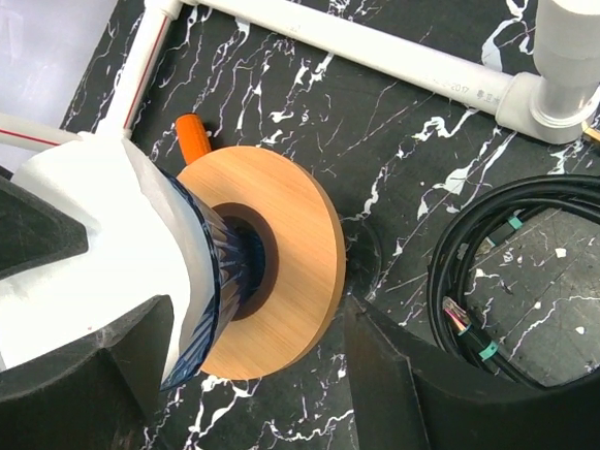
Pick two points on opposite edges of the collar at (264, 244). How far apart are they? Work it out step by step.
True size ≈ 11.1 cm
Edge pixels: (253, 147), (280, 369)
Apparent size = √((280 − 253)² + (369 − 147)²) = 224 px
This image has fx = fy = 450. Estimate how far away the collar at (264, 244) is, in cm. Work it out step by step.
Depth = focal length × true size ÷ apparent size = 450 × 11.1 ÷ 224 = 22.3 cm
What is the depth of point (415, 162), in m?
0.327
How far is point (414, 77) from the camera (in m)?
0.309
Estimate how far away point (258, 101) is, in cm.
39.7
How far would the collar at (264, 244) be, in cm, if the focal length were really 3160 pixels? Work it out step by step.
Depth = focal length × true size ÷ apparent size = 3160 × 11.1 ÷ 224 = 156.6 cm
